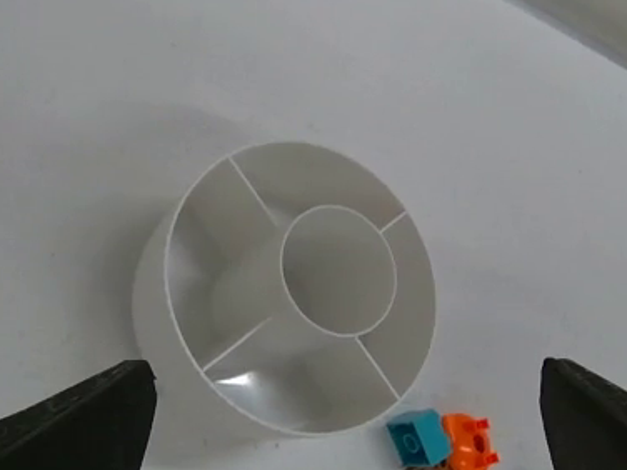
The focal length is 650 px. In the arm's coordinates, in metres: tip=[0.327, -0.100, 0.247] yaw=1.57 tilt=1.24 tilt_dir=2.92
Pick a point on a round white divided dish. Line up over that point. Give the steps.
Round white divided dish: pixel (242, 342)
Going straight down, the gripper lands at: (119, 443)
Gap right in the picture ≈ 0.036 m
Gap up in the picture ≈ 0.043 m
Picture right, in the arm's axes = (cos(yaw), sin(yaw)) = (cos(1.57), sin(1.57)) = (0.001, 1.000)
Picture up, in the arm's axes = (-sin(yaw), cos(yaw)) = (-1.000, 0.001)
Move = gap right × picture right + gap up × picture up = 0.036 × (0.001, 1.000) + 0.043 × (-1.000, 0.001) = (-0.043, 0.036) m
Goal = tip + move = (0.327, -0.100) + (-0.043, 0.036) = (0.284, -0.064) m
Length of the move = √((-0.043)² + 0.036²) = 0.056 m
Already lined up (within 0.02 m)? 0.056 ≥ 0.02, so no
